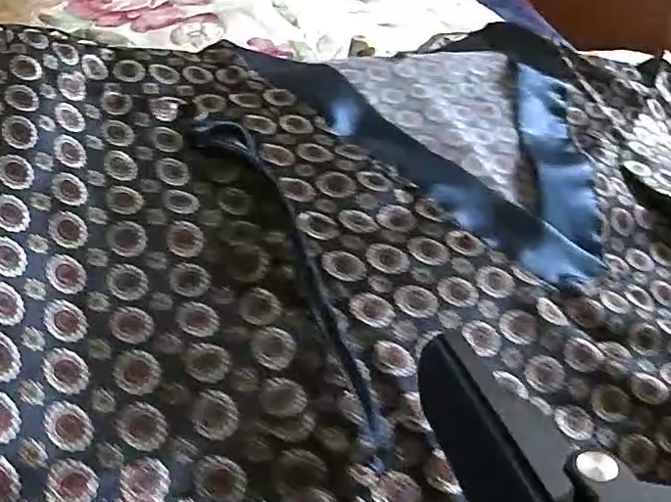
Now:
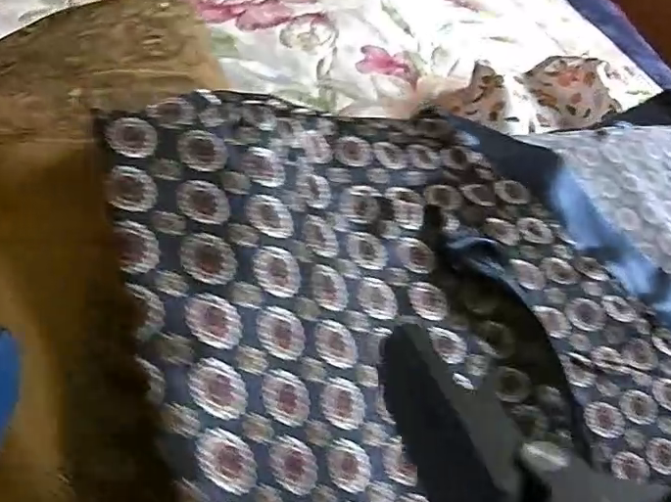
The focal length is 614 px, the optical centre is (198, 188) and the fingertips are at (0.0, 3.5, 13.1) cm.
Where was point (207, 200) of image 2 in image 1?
out of view
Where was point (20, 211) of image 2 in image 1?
out of view
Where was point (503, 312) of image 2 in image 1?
[243, 180]
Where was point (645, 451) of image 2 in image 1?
[391, 295]
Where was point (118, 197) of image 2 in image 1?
out of view
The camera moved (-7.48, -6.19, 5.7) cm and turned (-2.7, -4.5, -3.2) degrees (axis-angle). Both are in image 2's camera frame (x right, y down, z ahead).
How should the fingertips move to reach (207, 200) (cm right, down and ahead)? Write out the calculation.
In image 1: out of view, so can't triangulate
Depth: about 18.8 cm
Right of the camera = (x - centre x) * depth / focal length = (207 - 198) * 18.8 / 614 = 0.3 cm
Down from the camera = (y - centre y) * depth / focal length = (200 - 188) * 18.8 / 614 = 0.4 cm
From the fingertips = (right, down, depth) - fingertips = (0.3, 0.4, 18.8) - (0.0, 3.5, 13.1) = (0.3, -3.1, 5.7) cm
Between the fingers? no
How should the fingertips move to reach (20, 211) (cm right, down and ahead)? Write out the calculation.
In image 1: out of view, so can't triangulate
Depth: about 19.1 cm
Right of the camera: about -5.7 cm
Down from the camera: about 0.7 cm
From the fingertips = (right, down, depth) - fingertips = (-5.7, 0.7, 19.1) - (0.0, 3.5, 13.1) = (-5.7, -2.8, 6.0) cm
Between the fingers? no
